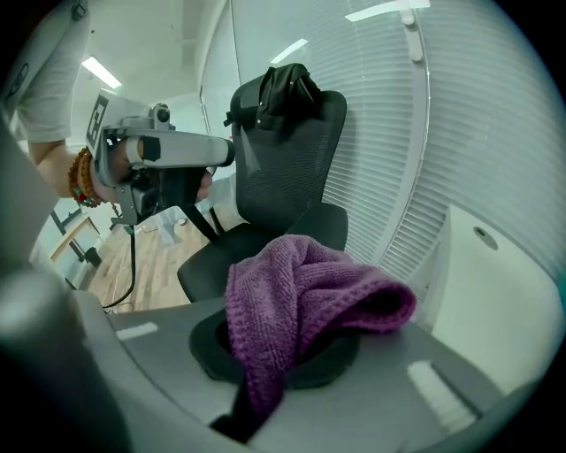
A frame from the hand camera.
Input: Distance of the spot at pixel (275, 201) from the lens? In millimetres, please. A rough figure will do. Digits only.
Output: 571
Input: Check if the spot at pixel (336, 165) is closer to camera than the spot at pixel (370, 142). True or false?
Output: false
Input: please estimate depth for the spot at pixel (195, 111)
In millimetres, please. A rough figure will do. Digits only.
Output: 2544
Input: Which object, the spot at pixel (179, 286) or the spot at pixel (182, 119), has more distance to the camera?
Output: spot at pixel (182, 119)
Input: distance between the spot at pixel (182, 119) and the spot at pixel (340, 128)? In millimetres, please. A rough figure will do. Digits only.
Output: 4206
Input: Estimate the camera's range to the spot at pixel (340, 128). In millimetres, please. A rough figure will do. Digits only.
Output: 344
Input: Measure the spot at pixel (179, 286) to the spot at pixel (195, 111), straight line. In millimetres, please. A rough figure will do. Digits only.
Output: 4068
